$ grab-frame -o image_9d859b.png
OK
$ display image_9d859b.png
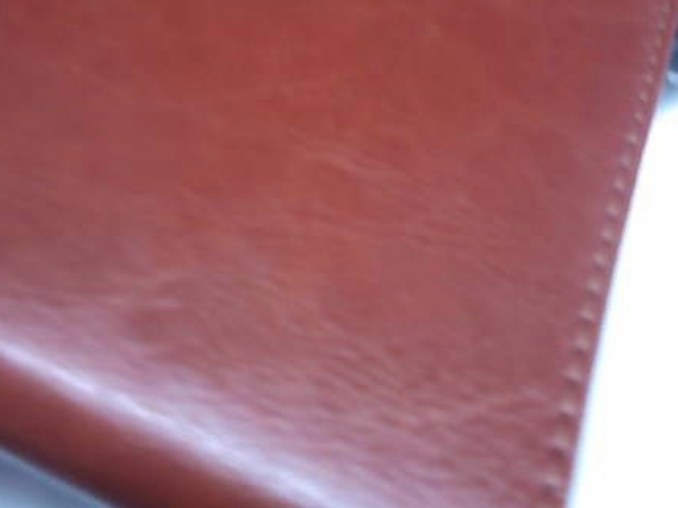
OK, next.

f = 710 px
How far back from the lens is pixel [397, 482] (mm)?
76 millimetres

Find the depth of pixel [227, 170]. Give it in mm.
89 millimetres

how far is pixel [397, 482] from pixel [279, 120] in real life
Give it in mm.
47 millimetres

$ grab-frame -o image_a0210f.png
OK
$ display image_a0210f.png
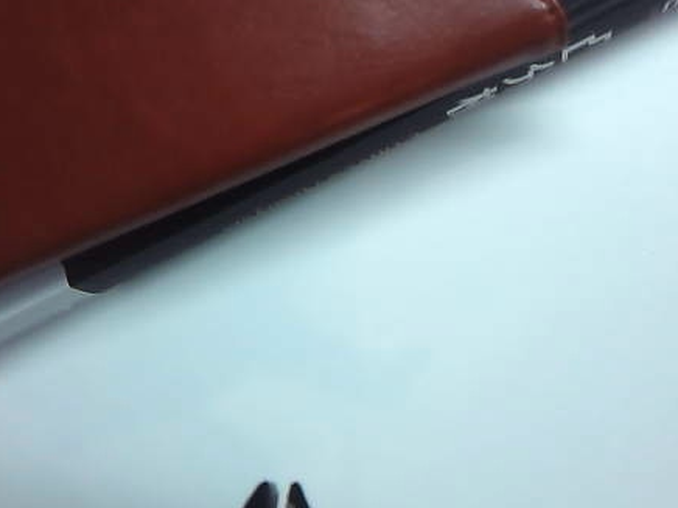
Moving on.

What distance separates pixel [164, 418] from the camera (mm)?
221 millimetres

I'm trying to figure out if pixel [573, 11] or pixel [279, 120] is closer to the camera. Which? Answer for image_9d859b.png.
Pixel [279, 120]

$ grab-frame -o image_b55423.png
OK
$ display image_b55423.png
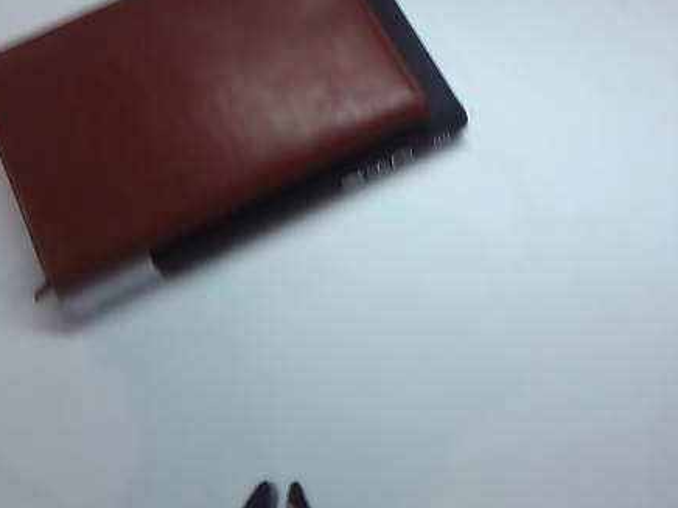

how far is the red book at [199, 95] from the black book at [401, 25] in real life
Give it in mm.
127 millimetres

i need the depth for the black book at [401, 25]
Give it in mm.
413 millimetres

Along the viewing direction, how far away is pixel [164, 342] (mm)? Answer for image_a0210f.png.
221 millimetres

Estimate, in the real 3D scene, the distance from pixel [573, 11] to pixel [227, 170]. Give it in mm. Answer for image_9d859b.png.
66 millimetres

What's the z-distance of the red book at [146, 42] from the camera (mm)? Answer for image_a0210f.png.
171 millimetres

